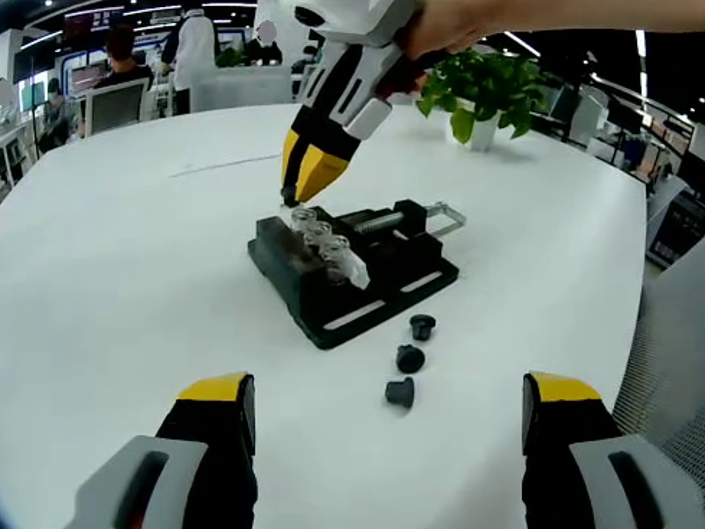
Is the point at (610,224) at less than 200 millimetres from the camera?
nope
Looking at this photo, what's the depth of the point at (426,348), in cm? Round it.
Estimated at 21 centimetres.
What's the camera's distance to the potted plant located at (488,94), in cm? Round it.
That's 59 centimetres.
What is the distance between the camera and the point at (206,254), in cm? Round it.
The depth is 27 centimetres.
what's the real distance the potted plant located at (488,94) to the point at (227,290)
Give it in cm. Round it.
That's roughly 70 centimetres.
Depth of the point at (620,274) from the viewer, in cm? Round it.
The point at (620,274) sits about 31 centimetres away.
